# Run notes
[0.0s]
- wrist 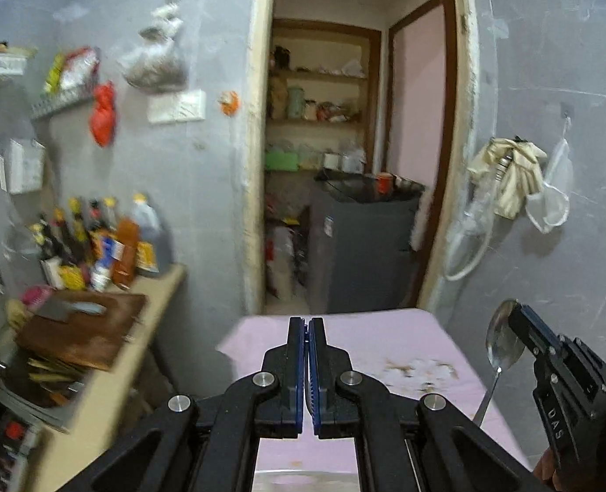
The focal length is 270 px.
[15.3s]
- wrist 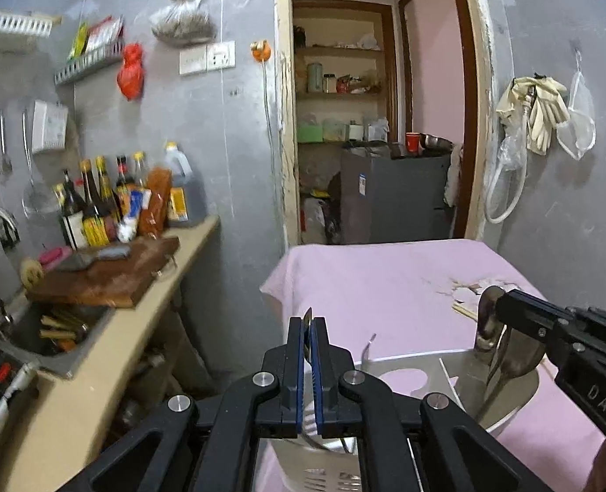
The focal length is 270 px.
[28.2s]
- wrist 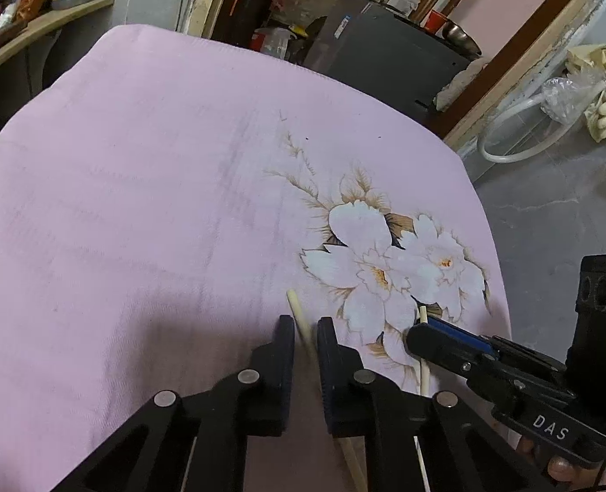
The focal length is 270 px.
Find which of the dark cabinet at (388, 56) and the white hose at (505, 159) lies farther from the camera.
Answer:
the dark cabinet
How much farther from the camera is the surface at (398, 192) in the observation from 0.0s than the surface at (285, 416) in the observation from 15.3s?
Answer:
1.29 metres
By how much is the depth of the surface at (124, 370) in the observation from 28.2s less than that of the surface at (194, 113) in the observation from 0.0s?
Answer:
0.58 metres
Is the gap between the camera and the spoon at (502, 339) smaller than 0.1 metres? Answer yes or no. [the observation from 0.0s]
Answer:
no
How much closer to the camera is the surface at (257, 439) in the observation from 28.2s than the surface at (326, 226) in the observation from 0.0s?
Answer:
1.29 metres
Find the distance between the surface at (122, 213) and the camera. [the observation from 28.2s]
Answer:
roughly 0.11 metres
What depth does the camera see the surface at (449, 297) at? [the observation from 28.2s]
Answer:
roughly 0.18 metres
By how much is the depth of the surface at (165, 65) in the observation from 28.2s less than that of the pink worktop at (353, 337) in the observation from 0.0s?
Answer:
0.41 metres
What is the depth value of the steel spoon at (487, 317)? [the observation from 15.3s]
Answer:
roughly 0.14 metres
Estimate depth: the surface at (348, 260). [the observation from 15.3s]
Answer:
roughly 0.53 metres
